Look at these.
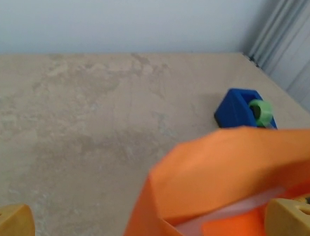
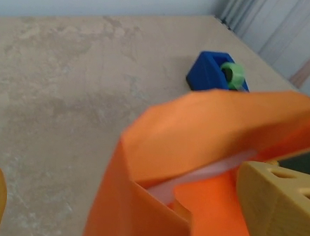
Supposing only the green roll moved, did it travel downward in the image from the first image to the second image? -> No.
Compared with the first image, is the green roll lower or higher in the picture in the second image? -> Higher.
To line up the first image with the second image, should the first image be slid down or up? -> Up.
